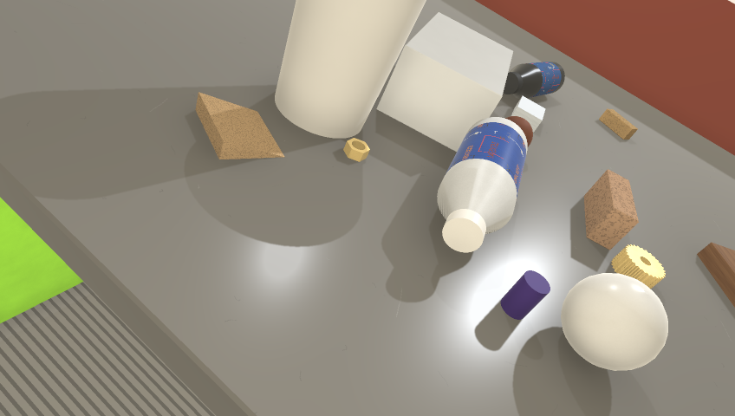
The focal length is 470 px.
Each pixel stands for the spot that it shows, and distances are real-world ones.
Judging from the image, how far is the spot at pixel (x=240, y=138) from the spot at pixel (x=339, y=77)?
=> 0.095 metres
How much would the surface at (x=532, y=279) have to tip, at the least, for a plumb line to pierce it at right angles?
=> 0°
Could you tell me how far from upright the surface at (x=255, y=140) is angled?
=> 72°
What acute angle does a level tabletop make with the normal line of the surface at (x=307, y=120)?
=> 3°
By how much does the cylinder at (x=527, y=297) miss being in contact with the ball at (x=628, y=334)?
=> 0.015 metres
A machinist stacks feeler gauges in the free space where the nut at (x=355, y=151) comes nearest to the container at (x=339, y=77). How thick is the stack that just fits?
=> 0.012 metres
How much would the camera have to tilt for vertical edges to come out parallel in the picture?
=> 37°
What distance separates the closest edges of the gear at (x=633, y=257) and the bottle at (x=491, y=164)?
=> 0.121 metres
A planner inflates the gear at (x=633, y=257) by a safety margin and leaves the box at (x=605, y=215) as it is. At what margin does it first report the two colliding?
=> 0.009 metres
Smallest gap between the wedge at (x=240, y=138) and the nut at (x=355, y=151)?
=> 0.060 metres
